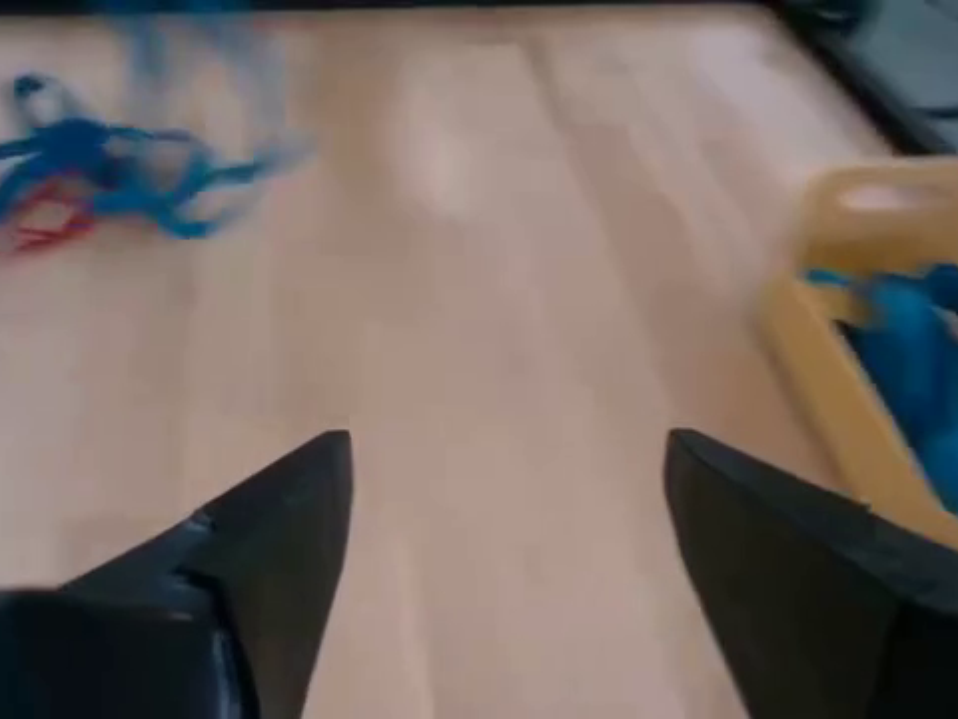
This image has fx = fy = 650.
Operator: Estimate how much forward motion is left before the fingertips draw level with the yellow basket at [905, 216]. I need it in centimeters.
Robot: 24.7
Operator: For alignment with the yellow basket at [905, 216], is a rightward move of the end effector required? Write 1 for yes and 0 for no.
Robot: 1
